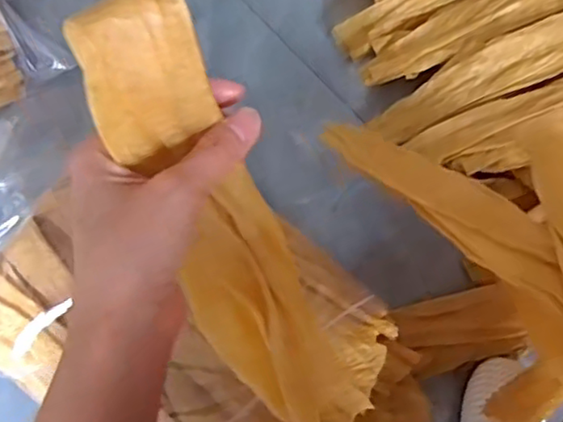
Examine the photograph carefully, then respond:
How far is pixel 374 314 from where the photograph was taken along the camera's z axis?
62.0 cm

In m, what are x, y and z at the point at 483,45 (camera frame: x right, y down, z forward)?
(0.244, -0.199, 0.791)

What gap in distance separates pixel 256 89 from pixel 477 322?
407 millimetres

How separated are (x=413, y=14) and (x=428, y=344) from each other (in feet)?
1.370

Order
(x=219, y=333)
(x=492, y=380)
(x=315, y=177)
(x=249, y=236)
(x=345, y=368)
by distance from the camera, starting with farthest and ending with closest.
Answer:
(x=315, y=177)
(x=492, y=380)
(x=345, y=368)
(x=219, y=333)
(x=249, y=236)

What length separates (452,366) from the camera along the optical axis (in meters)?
0.713

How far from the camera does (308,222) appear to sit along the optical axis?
2.566ft

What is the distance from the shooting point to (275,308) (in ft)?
1.206

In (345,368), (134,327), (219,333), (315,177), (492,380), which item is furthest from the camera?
(315,177)

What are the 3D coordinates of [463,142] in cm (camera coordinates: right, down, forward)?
(20.1, -7.5, 71.6)

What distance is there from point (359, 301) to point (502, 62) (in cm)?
35.8

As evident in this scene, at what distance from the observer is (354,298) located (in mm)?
642

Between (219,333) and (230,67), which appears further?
(230,67)

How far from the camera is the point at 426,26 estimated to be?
0.827 metres

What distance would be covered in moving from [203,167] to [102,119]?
0.047 m

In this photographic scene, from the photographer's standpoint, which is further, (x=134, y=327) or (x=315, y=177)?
(x=315, y=177)

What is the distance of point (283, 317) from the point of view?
37.5cm

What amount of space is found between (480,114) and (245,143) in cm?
54.5

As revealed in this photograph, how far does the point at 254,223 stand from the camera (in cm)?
34.2

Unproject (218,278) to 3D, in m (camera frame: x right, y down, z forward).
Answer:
(-0.035, 0.038, 0.349)

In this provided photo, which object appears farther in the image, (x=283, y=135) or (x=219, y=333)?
(x=283, y=135)

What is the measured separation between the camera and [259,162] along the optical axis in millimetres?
820

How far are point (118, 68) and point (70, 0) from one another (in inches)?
28.42
